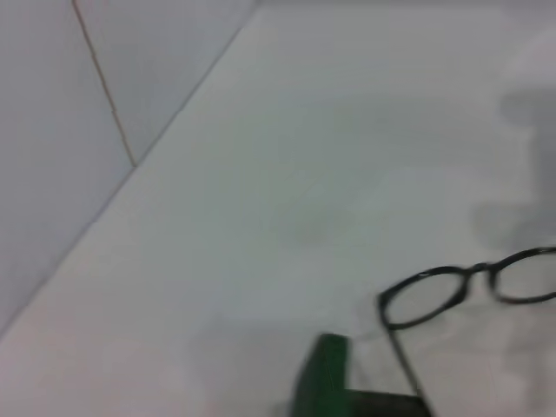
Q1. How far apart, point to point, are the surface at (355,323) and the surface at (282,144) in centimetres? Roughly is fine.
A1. Just about 20 cm.

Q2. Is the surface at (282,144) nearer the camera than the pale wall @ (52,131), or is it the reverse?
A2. Looks like the pale wall @ (52,131).

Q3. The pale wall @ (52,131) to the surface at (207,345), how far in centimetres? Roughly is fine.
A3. About 19 cm.

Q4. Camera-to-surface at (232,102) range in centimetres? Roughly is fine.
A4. The surface at (232,102) sits about 56 cm away.

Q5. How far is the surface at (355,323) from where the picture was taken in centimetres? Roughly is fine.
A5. The depth is 36 cm.

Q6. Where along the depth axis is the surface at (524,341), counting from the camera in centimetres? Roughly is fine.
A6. It's roughly 34 cm from the lens.

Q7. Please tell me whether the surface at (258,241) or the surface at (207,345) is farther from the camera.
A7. The surface at (258,241) is further.

